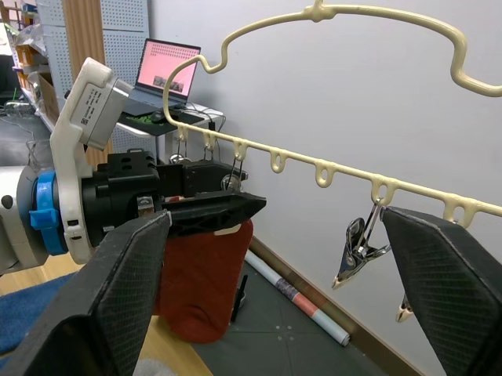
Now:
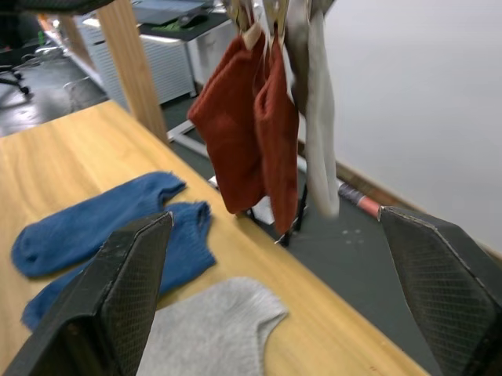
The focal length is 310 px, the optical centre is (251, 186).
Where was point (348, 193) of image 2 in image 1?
[285, 288]
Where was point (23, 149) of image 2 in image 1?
out of view
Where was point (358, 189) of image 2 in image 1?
[293, 286]
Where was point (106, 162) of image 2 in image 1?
hidden
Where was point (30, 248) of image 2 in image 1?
out of view
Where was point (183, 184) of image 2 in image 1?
hidden
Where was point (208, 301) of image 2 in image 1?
out of view
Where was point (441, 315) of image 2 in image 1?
on the gripper
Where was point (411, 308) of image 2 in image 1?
on the gripper
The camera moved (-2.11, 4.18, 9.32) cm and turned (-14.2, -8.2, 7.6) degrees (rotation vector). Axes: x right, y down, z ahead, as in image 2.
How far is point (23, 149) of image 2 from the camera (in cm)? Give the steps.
Match in image 1: out of view, so can't triangulate
Depth by eye ≈ 44.1 cm
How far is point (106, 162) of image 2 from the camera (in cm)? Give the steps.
Match in image 1: hidden, so can't triangulate
Depth by eye ≈ 40.5 cm
